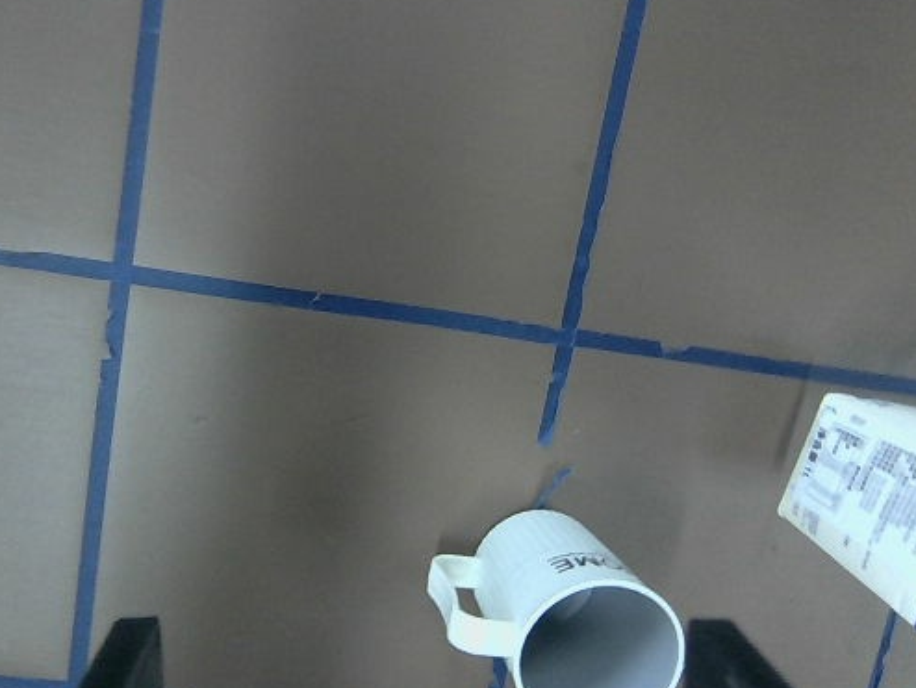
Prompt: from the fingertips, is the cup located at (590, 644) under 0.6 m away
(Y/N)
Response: Y

